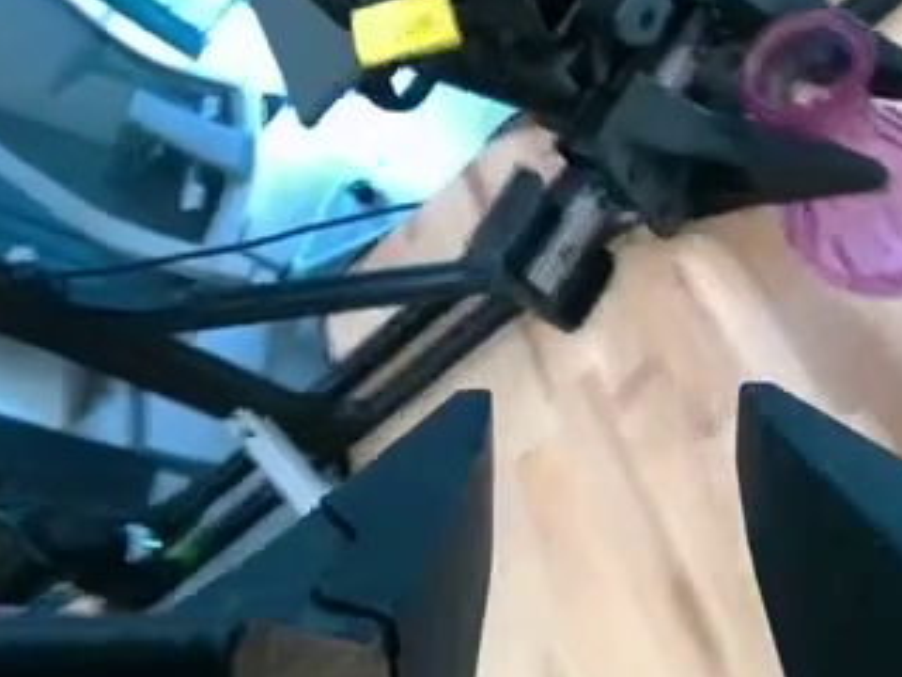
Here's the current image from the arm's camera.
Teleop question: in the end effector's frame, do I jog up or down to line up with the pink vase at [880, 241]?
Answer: Go down.
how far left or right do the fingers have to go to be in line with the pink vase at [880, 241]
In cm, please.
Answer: I'd say 9.2cm to the right.
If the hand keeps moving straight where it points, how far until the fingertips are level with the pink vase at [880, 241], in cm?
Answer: About 16.1cm along the axis.
